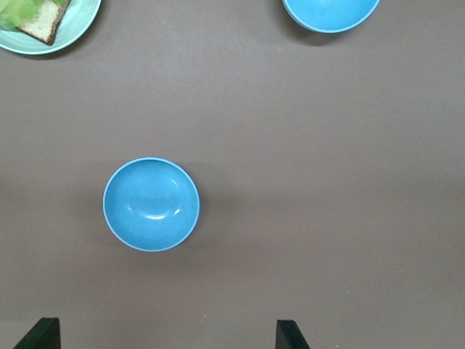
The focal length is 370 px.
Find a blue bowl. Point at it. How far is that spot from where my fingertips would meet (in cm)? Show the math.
Where the fingertips would meet: at (169, 328), depth ~ 16.4 cm
Blue bowl: at (150, 197), depth ~ 54.8 cm
Forward = object depth - fingertip depth = 54.8 - 16.4 = 38.4 cm
Right of the fingertips ~ -5.3 cm
Down from the fingertips ~ -5.1 cm
Total distance = sqrt(forward**2 + right**2 + down**2) = sqrt(38.4**2 + (-5.3)**2 + (-5.1)**2) = 39.1 cm
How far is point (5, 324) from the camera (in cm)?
60.0
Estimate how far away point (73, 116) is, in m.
0.531
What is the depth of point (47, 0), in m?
0.485
